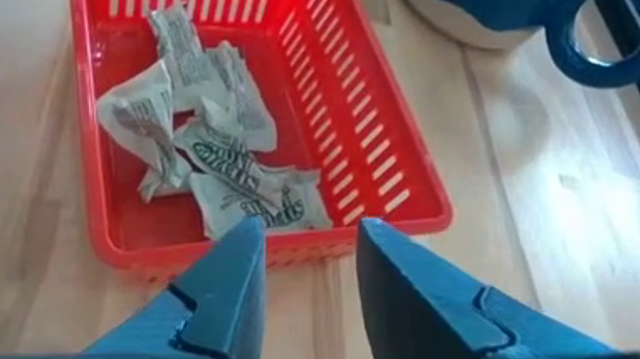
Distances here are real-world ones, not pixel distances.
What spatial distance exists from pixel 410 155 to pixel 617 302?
146 millimetres

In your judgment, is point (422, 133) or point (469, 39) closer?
point (422, 133)

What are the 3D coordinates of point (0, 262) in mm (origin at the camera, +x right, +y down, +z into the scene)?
(-106, 28, 174)

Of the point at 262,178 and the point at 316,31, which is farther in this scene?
the point at 316,31

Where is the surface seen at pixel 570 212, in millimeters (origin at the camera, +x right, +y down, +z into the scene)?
(127, 16, 292)

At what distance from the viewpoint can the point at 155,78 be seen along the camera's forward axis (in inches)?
7.04

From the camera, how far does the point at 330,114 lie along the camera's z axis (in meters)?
0.23

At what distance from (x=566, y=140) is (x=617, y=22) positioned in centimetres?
15.2

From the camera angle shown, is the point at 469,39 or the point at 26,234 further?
the point at 469,39

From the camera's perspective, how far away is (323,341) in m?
0.20

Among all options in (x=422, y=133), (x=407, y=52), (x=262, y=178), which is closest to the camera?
(x=262, y=178)

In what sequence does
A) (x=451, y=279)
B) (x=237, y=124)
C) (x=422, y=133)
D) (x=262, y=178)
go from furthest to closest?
(x=422, y=133) > (x=237, y=124) > (x=262, y=178) > (x=451, y=279)

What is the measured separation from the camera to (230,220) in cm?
20.1

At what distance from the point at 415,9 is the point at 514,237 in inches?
5.94

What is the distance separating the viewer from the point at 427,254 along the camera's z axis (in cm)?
9.1

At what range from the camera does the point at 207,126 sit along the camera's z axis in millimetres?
220

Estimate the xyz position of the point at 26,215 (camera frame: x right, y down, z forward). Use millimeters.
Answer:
(-104, 13, 185)

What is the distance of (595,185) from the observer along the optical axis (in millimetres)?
311

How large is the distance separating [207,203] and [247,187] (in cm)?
1.7

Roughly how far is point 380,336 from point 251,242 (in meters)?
0.03

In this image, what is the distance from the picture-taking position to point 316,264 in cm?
22.0

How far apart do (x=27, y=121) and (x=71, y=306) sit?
0.08 metres

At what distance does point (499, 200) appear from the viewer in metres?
0.28
